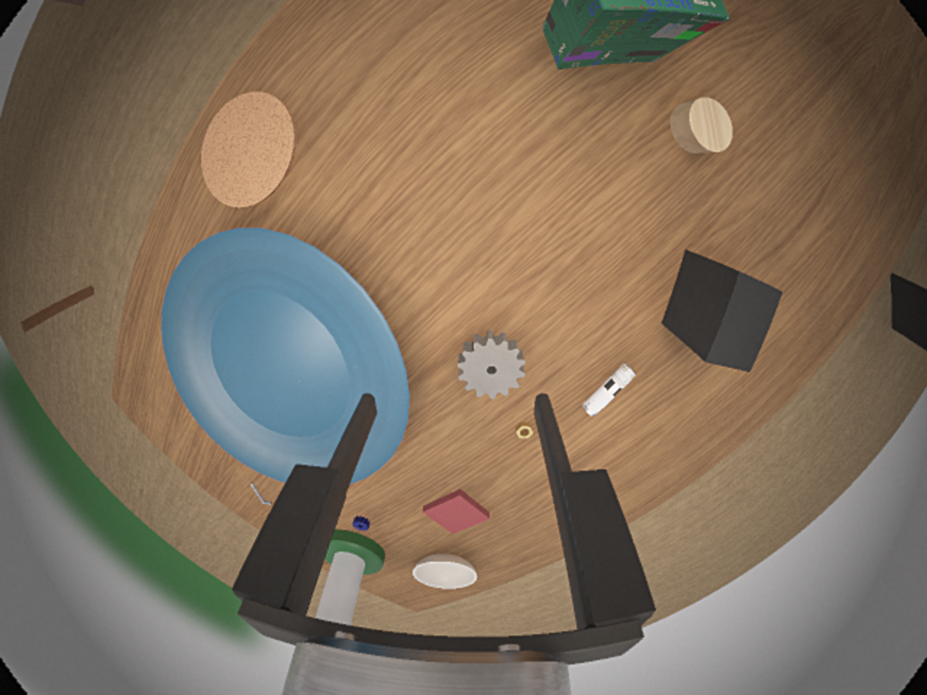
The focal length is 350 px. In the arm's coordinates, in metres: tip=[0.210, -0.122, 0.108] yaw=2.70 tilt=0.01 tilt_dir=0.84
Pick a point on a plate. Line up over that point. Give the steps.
Plate: at (280, 352)
Going straight down, the gripper lands at: (462, 321)
Gap right in the picture ≈ -0.154 m
Gap up in the picture ≈ -0.022 m
Picture right, in the arm's axes = (cos(yaw), sin(yaw)) = (cos(2.70), sin(2.70)) = (-0.904, 0.427)
Picture up, in the arm's axes = (-sin(yaw), cos(yaw)) = (-0.427, -0.904)
Move = gap right × picture right + gap up × picture up = -0.154 × (-0.904, 0.427) + (-0.022) × (-0.427, -0.904) = (0.149, -0.046) m
Target = tip + move = (0.210, -0.122) + (0.149, -0.046) = (0.359, -0.168) m
Length of the move = √(0.149² + (-0.046)²) = 0.156 m
Lined up already (within 0.02 m)? 0.156 ≥ 0.02, so no
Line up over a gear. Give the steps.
Gear: at (491, 356)
Going straight down, the gripper lands at: (462, 321)
Gap right in the picture ≈ 0.021 m
Gap up in the picture ≈ -0.020 m
Picture right, in the arm's axes = (cos(yaw), sin(yaw)) = (cos(2.70), sin(2.70)) = (-0.904, 0.427)
Picture up, in the arm's axes = (-sin(yaw), cos(yaw)) = (-0.427, -0.904)
Move = gap right × picture right + gap up × picture up = 0.021 × (-0.904, 0.427) + (-0.020) × (-0.427, -0.904) = (-0.010, 0.027) m
Target = tip + move = (0.210, -0.122) + (-0.010, 0.027) = (0.200, -0.095) m
Length of the move = √((-0.010)² + 0.027²) = 0.029 m
Lined up already (within 0.02 m)? 0.029 ≥ 0.02, so no
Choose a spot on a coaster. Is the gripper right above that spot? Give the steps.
Coaster: at (248, 149)
Going straight down, the gripper lands at: (462, 321)
Gap right in the picture ≈ -0.155 m
Gap up in the picture ≈ 0.145 m
Picture right, in the arm's axes = (cos(yaw), sin(yaw)) = (cos(2.70), sin(2.70)) = (-0.904, 0.427)
Picture up, in the arm's axes = (-sin(yaw), cos(yaw)) = (-0.427, -0.904)
Move = gap right × picture right + gap up × picture up = -0.155 × (-0.904, 0.427) + 0.145 × (-0.427, -0.904) = (0.078, -0.197) m
Target = tip + move = (0.210, -0.122) + (0.078, -0.197) = (0.288, -0.319) m
Length of the move = √(0.078² + (-0.197)²) = 0.212 m
Lined up (within 0.02 m)? 0.212 ≥ 0.02, so no
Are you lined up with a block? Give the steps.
Block: at (720, 312)
Going straight down, the gripper lands at: (462, 321)
Gap right in the picture ≈ 0.165 m
Gap up in the picture ≈ 0.033 m
Picture right, in the arm's axes = (cos(yaw), sin(yaw)) = (cos(2.70), sin(2.70)) = (-0.904, 0.427)
Picture up, in the arm's axes = (-sin(yaw), cos(yaw)) = (-0.427, -0.904)
Move = gap right × picture right + gap up × picture up = 0.165 × (-0.904, 0.427) + 0.033 × (-0.427, -0.904) = (-0.163, 0.041) m
Target = tip + move = (0.210, -0.122) + (-0.163, 0.041) = (0.047, -0.081) m
Length of the move = √((-0.163)² + 0.041²) = 0.168 m
Lined up (within 0.02 m)? 0.168 ≥ 0.02, so no
